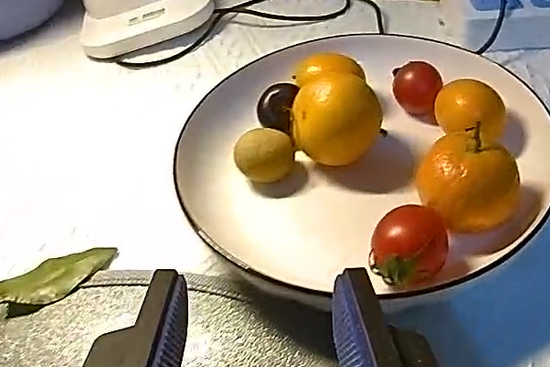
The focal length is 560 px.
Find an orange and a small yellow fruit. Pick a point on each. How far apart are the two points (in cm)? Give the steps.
Orange: pixel (467, 179), depth: about 20.8 cm
Small yellow fruit: pixel (264, 155), depth: about 25.7 cm
Offset across the image: about 7.9 cm
Depth offset = 25.7 - 20.8 = 4.9 cm
Straight-line distance = sqrt(offset across the image^2 + depth offset^2) = sqrt(7.9^2 + 4.9^2) = 9.3 cm
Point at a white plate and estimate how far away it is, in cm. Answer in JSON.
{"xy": [294, 233], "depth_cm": 24.2}
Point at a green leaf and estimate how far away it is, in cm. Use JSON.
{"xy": [56, 279], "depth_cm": 24.0}
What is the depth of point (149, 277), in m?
0.237
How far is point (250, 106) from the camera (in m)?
0.300
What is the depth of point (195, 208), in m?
0.239
